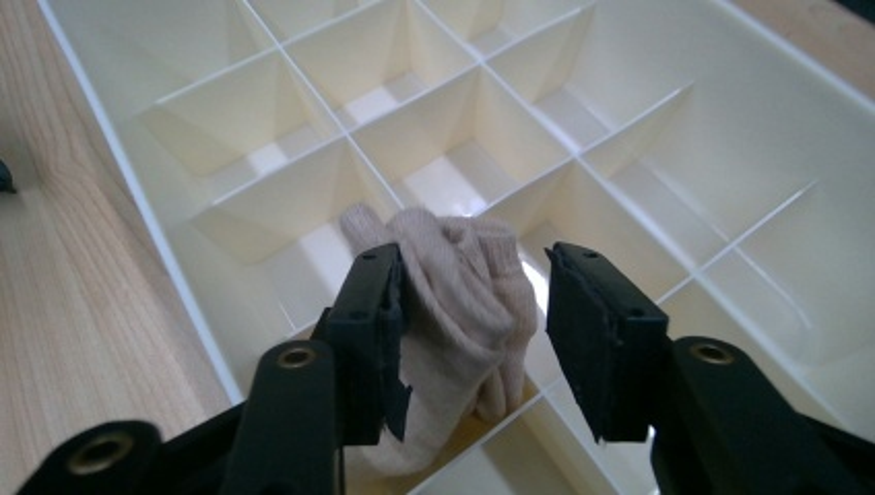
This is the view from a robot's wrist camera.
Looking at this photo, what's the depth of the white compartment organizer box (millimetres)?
186 mm or so.
